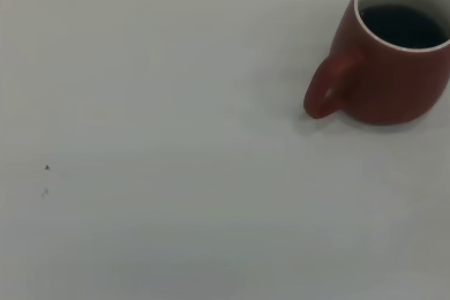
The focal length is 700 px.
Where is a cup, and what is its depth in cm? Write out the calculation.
Location: (396, 69)
Edge pixels: (337, 30), (447, 84)
Apparent span = sqrt((447 - 337)**2 + (84 - 30)**2) = 123 px
Physical span ~ 9.3 cm
Distance from the camera = focal length * physical span / apparent span = 700 * 9.3 / 123 = 52.9 cm
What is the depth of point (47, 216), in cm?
51.9
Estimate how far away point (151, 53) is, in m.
0.59
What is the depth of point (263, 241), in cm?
51.6
